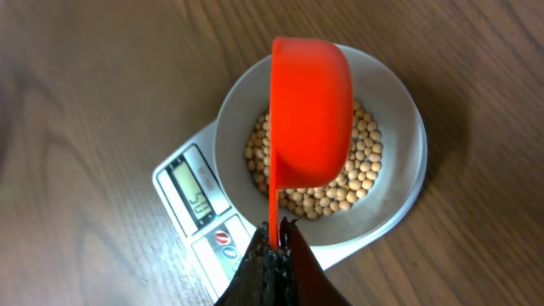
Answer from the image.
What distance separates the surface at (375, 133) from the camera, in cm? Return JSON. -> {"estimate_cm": 18.3}
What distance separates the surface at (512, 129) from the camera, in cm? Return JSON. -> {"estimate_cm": 20.4}
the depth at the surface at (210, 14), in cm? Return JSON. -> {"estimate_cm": 27.8}
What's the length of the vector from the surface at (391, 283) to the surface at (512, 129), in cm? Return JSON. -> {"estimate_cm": 14.7}
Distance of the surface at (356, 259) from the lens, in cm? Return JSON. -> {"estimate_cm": 22.1}
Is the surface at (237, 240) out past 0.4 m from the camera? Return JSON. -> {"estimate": false}
